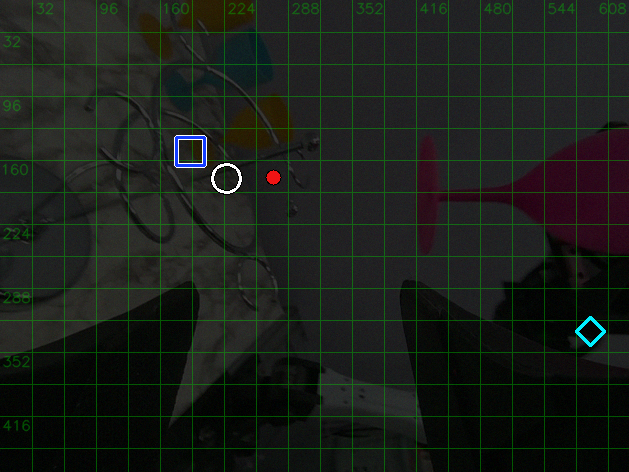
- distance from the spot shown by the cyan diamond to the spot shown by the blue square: 24.1in
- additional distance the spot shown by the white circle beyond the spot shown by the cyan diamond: 14.8in
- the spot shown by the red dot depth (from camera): 33.2in
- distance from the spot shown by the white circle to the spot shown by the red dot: 4.9in
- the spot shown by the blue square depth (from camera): 25.9in
